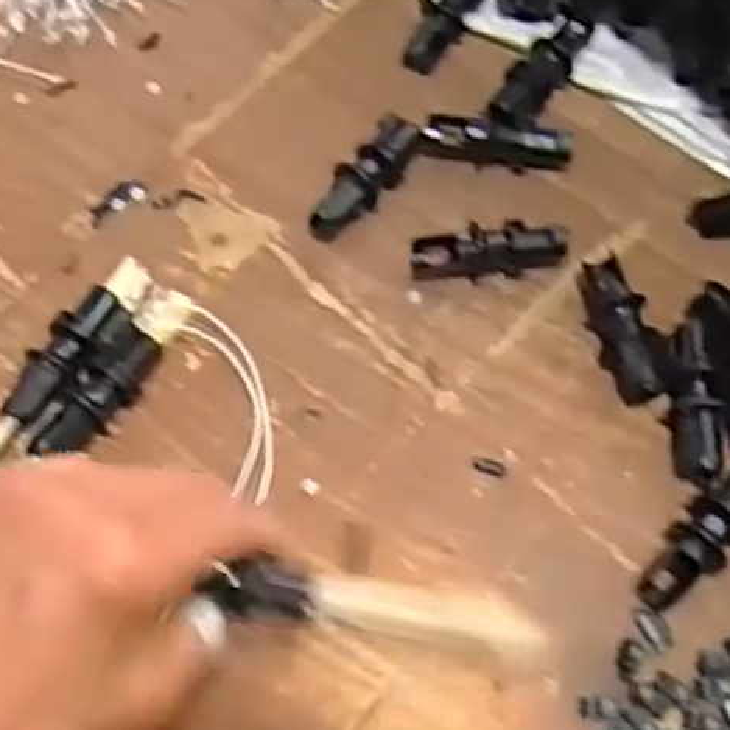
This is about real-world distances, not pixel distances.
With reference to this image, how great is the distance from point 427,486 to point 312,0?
25.6 centimetres

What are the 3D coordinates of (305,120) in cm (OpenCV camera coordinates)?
(-2.8, -11.6, 52.7)

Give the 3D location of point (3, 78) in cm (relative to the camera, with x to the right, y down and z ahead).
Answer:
(-17.3, -13.7, 53.2)

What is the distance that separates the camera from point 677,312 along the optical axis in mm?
476

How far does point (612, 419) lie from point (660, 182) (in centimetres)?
12.2

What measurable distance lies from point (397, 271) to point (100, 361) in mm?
135

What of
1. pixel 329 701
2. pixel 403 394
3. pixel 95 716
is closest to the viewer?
pixel 95 716

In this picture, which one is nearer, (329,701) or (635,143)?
(329,701)

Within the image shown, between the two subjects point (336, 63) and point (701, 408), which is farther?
point (336, 63)

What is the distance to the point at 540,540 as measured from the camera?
1.445 ft

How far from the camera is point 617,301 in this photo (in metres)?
0.466

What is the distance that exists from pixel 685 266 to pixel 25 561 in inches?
12.62

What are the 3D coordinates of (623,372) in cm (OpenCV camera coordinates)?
(10.7, 0.3, 46.1)

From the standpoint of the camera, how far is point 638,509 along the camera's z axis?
44.8cm

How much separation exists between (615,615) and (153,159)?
0.288 m

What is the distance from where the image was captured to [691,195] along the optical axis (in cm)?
51.2

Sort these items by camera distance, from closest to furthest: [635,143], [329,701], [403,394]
1. [329,701]
2. [403,394]
3. [635,143]

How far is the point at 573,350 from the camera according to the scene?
48.0cm

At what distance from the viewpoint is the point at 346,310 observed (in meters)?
0.486

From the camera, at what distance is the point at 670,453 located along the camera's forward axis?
45.9cm

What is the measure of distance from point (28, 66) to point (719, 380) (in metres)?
0.349

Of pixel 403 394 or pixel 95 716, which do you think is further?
pixel 403 394

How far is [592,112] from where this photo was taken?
52.5cm
